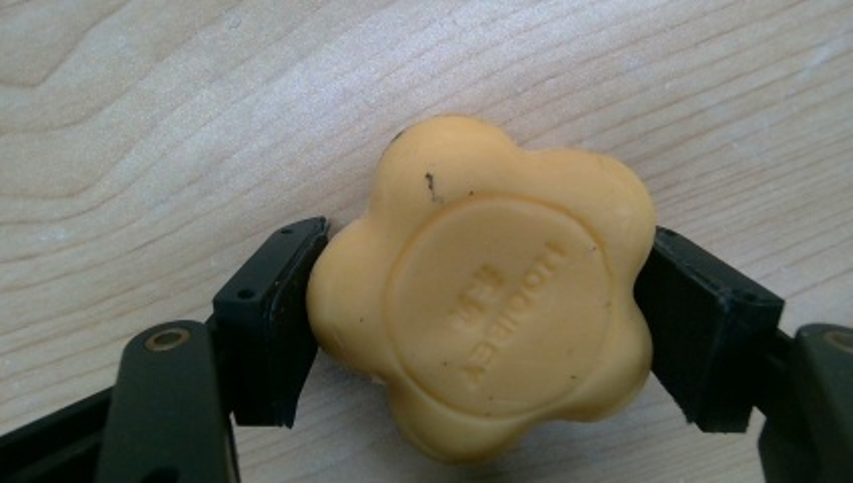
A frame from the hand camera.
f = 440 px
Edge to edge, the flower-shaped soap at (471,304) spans 5.3 cm.
